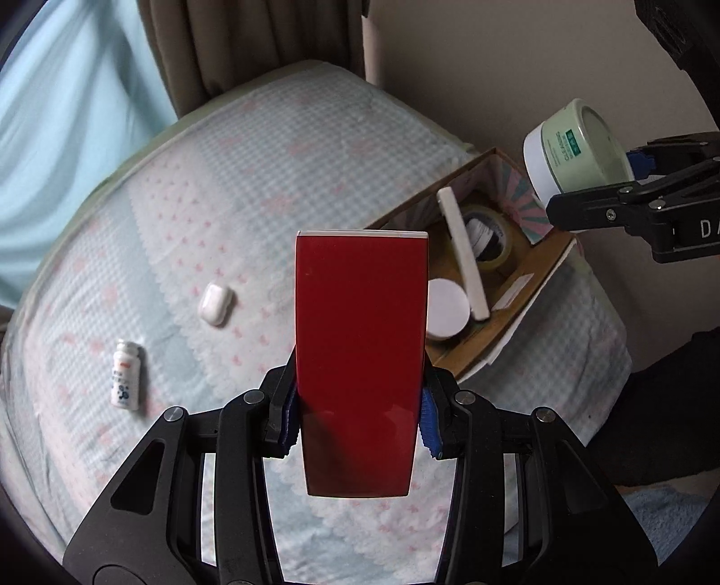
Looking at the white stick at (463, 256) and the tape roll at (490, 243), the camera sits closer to the white stick.
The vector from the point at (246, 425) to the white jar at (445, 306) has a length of 27.2 cm.
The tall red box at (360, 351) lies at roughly 8.2 cm from the camera.
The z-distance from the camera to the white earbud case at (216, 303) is 34.1 cm.
